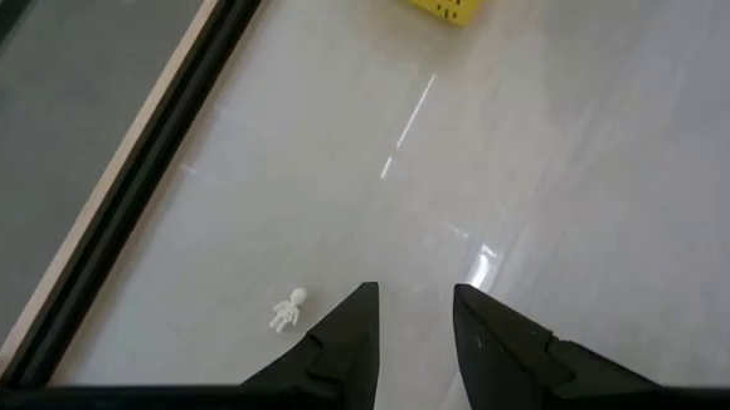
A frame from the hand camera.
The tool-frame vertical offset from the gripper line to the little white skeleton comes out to 10 cm down.
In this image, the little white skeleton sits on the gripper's left.
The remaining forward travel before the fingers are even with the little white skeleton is 17 cm.
